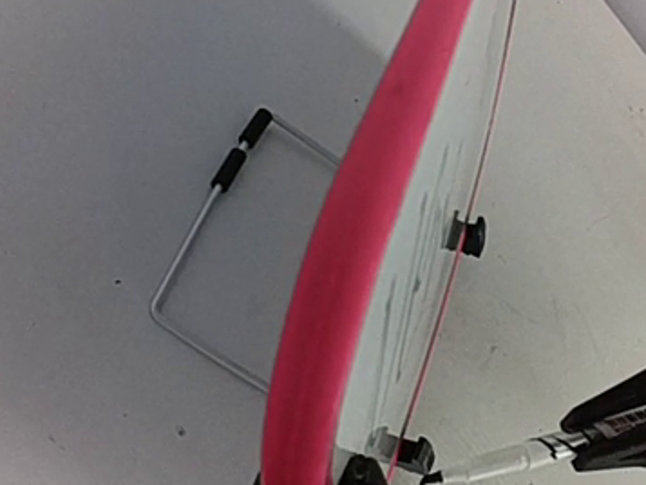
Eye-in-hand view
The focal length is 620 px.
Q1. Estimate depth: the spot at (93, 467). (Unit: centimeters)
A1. Approximately 26.5 centimeters.

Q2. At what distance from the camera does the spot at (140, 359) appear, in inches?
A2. The depth is 11.7 inches.

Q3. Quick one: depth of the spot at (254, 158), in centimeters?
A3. 37.6 centimeters, roughly.

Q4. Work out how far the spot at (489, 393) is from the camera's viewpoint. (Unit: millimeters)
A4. It's about 392 millimeters away.

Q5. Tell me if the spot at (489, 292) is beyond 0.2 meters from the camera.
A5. Yep

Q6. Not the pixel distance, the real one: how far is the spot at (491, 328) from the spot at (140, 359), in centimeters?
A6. Approximately 23.7 centimeters.

